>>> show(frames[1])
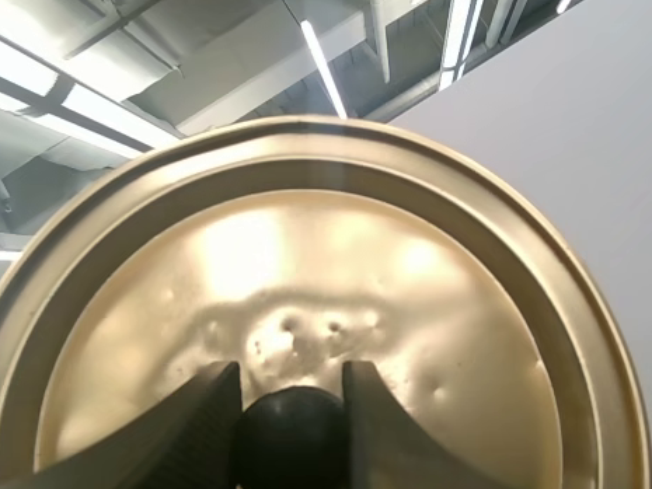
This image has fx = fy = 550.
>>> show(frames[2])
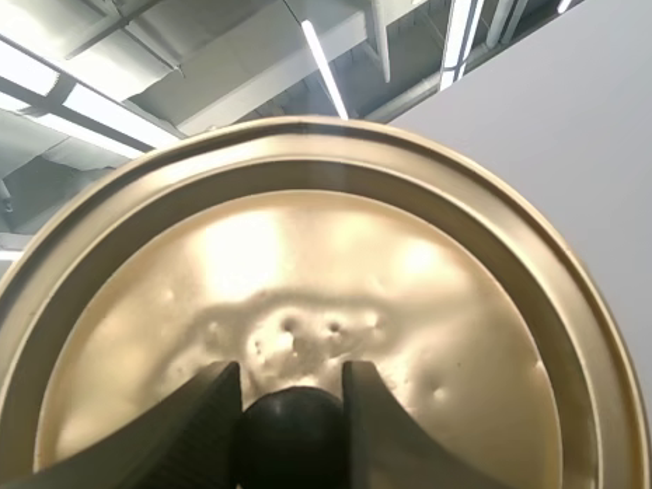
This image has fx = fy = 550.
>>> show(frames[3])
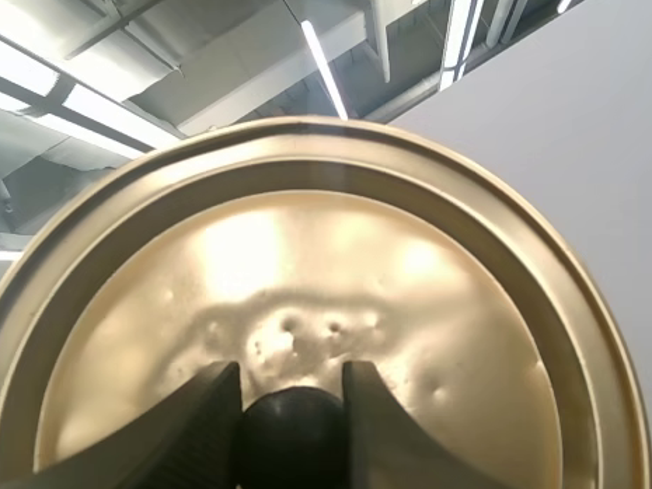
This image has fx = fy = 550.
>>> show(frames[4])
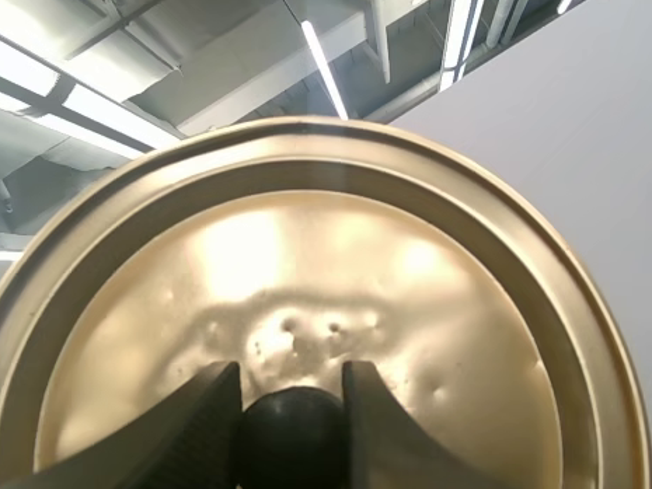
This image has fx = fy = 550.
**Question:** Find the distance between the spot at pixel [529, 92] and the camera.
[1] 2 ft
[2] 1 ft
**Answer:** [1] 2 ft

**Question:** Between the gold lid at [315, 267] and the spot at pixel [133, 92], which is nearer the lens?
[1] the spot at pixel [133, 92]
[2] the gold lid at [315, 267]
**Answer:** [2] the gold lid at [315, 267]

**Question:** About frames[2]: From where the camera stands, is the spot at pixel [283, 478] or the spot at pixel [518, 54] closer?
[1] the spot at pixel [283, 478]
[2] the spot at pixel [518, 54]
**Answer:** [1] the spot at pixel [283, 478]

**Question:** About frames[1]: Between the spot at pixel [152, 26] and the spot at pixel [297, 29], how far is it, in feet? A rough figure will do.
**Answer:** 3 ft

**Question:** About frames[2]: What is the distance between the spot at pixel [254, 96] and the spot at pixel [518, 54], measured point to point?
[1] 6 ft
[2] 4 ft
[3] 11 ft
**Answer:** [3] 11 ft

